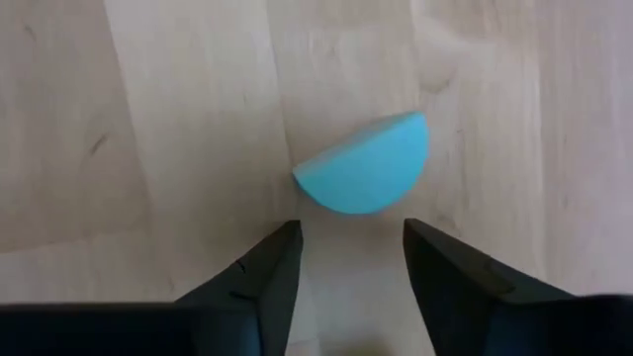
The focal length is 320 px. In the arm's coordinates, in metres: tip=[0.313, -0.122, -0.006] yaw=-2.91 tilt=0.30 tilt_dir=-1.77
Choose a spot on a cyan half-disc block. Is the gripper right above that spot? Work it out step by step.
Cyan half-disc block: pixel (365, 164)
Spot straight below the gripper: (345, 231)
Offset right in the picture ≈ 0.002 m
Offset up in the picture ≈ 0.025 m
Picture right, in the arm's axes = (cos(yaw), sin(yaw)) = (cos(-2.91), sin(-2.91)) = (-0.973, -0.230)
Picture up, in the arm's axes = (-sin(yaw), cos(yaw)) = (0.230, -0.973)
Move = offset right × picture right + offset up × picture up = 0.002 × (-0.973, -0.230) + 0.025 × (0.230, -0.973) = (0.004, -0.025) m
Goal = tip + move = (0.313, -0.122) + (0.004, -0.025) = (0.317, -0.147) m
Distance to move = √(0.004² + (-0.025)²) = 0.025 m
Lined up (within 0.02 m)? 0.025 ≥ 0.02, so no
